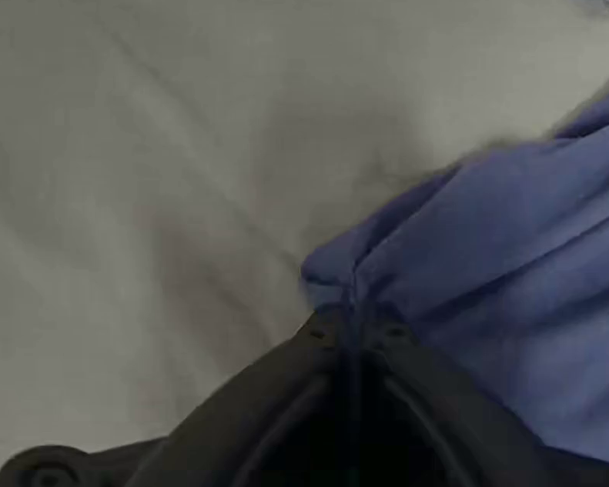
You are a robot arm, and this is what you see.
Prompt: Estimate, in the real 3D scene, the distance from the spot at (206, 115) to the spot at (161, 148). In inches, please. Return JSON.
Response: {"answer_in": 0.7}

Prompt: For the log: distance between the spot at (287, 58) and the spot at (91, 147)? In inches, please. Return JSON.
Response: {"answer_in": 2.9}

Prompt: How distant is the spot at (502, 334) from the spot at (155, 304)? In inches, please. Return JSON.
Response: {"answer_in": 4.0}

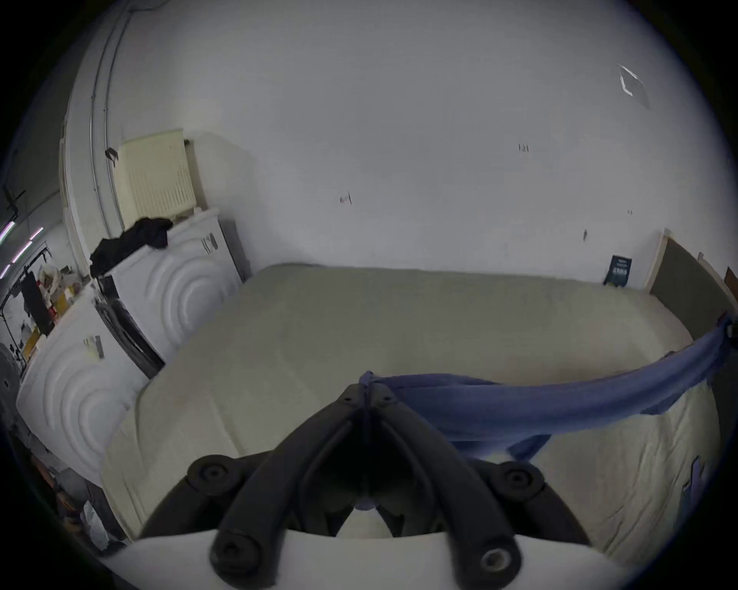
Prompt: Estimate, in the real 3D scene, the distance from the spot at (288, 254) to the spot at (309, 161). In inches, please. Return JSON.
Response: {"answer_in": 17.4}

Prompt: For the log: distance between the spot at (498, 350) and the spot at (303, 415)? In inches, please. Return JSON.
Response: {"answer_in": 17.5}

Prompt: How distant is the spot at (353, 365) from the spot at (241, 174)? In inches, please. Return JSON.
Response: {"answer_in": 37.5}

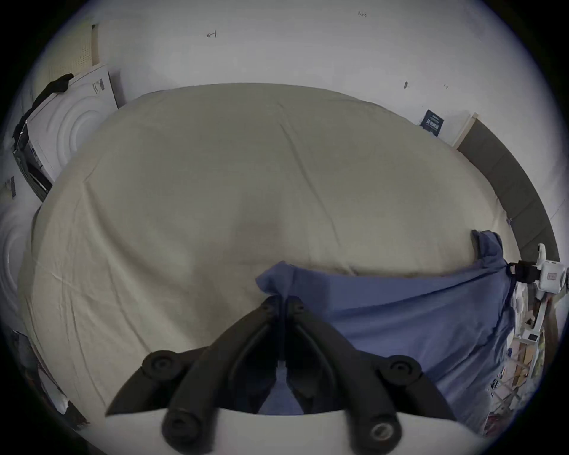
Prompt: Estimate, in the real 3D scene, the distance from the spot at (259, 155) to the spot at (210, 186). In inches, please. Return JSON.
Response: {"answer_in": 3.4}

Prompt: For the log: distance between the spot at (273, 246) and the spot at (197, 221)? In inches, please. Return JSON.
Response: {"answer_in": 3.5}

Prompt: How distant is the spot at (247, 118) from the spot at (375, 329)? In inches, please. Return JSON.
Response: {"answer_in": 16.3}

